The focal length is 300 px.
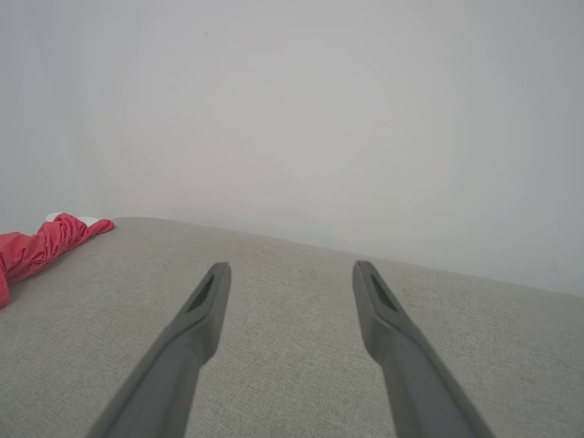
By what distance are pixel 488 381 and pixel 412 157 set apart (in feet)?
1.180

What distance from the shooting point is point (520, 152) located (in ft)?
1.524

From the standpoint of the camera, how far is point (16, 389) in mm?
274

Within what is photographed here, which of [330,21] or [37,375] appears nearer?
[37,375]

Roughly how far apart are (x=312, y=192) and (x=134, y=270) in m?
0.351

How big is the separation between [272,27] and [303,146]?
0.688 ft

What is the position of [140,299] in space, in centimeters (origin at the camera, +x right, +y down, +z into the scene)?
(-18.9, 10.1, 37.1)

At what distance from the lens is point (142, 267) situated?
1.447ft

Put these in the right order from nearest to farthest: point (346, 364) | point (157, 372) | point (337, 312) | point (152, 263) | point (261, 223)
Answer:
point (157, 372), point (346, 364), point (337, 312), point (152, 263), point (261, 223)

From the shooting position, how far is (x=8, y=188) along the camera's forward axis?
2.606 ft

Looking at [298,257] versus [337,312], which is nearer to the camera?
[337,312]

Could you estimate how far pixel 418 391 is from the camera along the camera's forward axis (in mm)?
63

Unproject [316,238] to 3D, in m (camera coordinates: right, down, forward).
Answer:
(0.052, 0.043, 0.655)

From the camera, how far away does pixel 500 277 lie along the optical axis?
0.550 metres

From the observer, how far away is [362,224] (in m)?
0.605

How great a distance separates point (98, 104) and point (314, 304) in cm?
74.5

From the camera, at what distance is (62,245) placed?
18.75 inches
